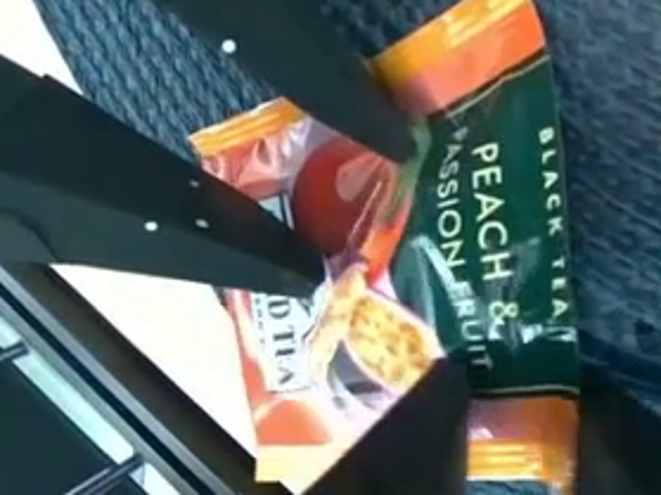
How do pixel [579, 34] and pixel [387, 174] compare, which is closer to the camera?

pixel [579, 34]

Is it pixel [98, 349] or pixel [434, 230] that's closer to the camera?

pixel [434, 230]

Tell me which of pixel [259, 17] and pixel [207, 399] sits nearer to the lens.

pixel [259, 17]

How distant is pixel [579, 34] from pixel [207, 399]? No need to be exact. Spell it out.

fourteen centimetres

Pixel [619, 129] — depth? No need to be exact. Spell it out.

nine centimetres

